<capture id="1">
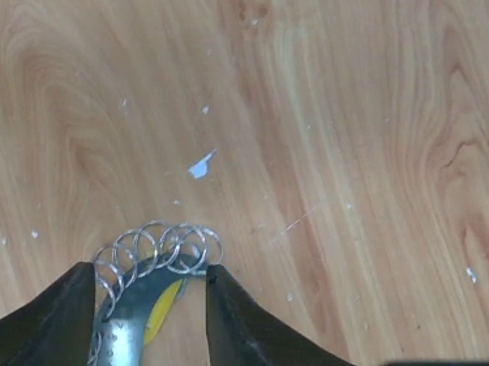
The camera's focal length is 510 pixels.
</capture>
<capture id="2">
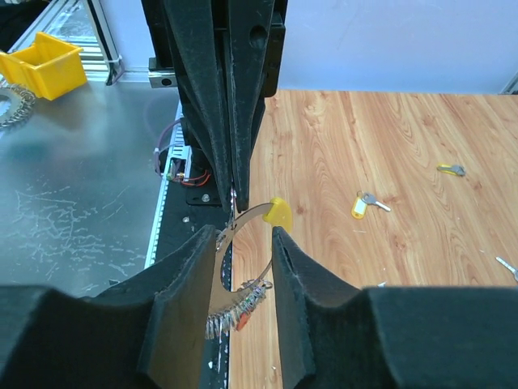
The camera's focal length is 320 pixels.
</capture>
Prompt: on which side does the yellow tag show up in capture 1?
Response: left

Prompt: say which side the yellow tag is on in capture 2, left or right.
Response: right

